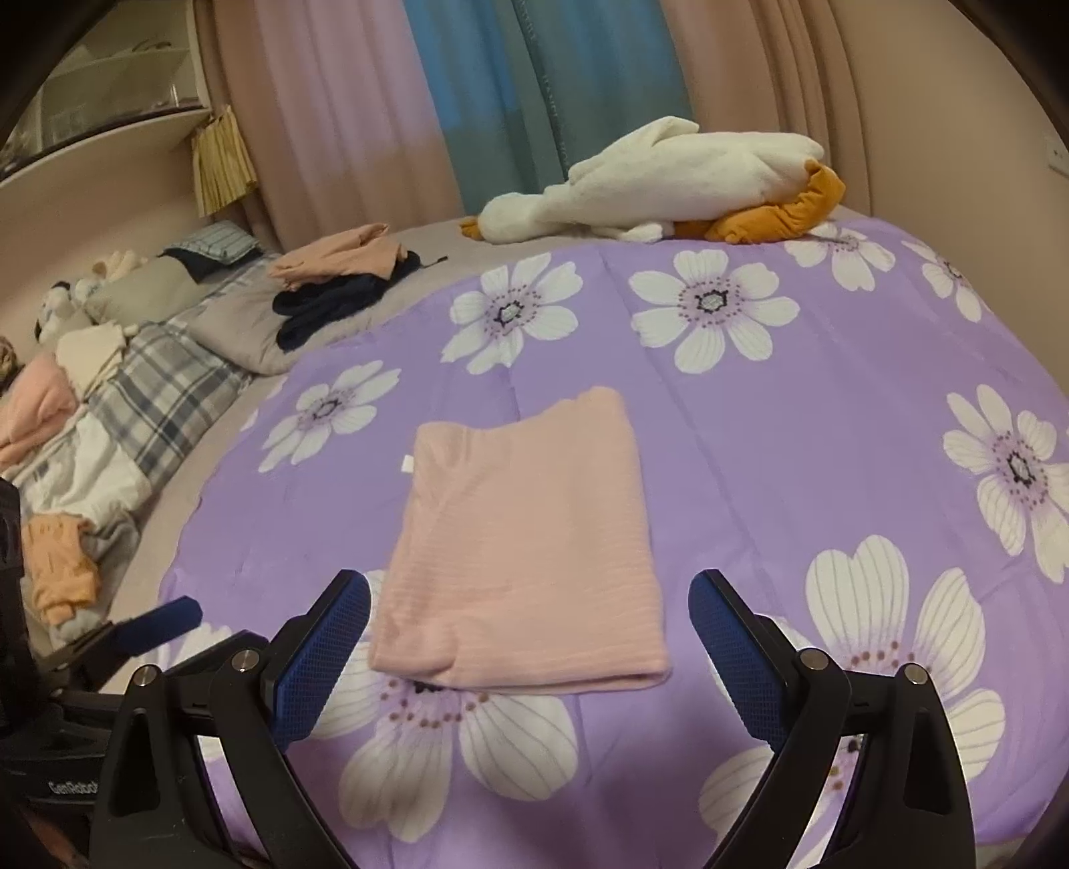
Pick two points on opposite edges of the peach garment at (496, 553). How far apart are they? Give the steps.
Real size ≈ 18.1 cm
Edges: (388, 568), (648, 533)
Size in the image = √((648 − 388)² + (568 − 533)²) = 262 px
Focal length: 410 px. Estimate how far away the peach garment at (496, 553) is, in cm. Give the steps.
Distance from the camera = focal length × real size / size in the image = 410 × 18.1 / 262 = 28.3 cm
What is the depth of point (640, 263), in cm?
55.5
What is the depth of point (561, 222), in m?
0.754
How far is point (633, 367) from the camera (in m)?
0.447
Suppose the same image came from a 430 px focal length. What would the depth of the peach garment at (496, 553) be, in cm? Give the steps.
Distance from the camera = focal length × real size / size in the image = 430 × 18.1 / 262 = 29.7 cm
